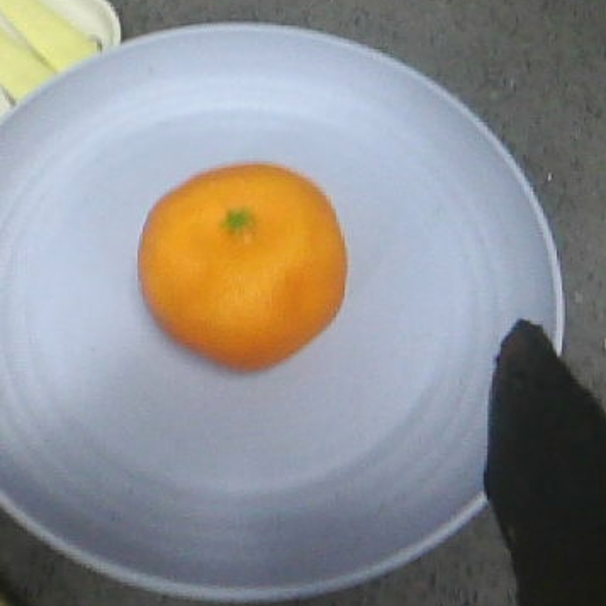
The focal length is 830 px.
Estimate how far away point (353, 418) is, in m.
0.298
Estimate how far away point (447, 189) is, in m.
0.331
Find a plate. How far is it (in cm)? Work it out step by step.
Location: (185, 476)
Endpoints: (107, 574), (360, 46)
Size in the image = √((360 − 107)² + (574 − 46)²) = 585 px
Actual size ≈ 21.8 cm
Distance = focal length × actual size ÷ size in the image = 830 × 21.8 ÷ 585 = 30.9 cm
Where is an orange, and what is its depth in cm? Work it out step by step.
Location: (241, 250)
Endpoints: (157, 322), (331, 206)
Size in the image = √((331 − 157)² + (322 − 206)²) = 209 px
Actual size ≈ 7.0 cm
Distance = focal length × actual size ÷ size in the image = 830 × 7.0 ÷ 209 = 27.8 cm
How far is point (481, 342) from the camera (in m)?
0.303
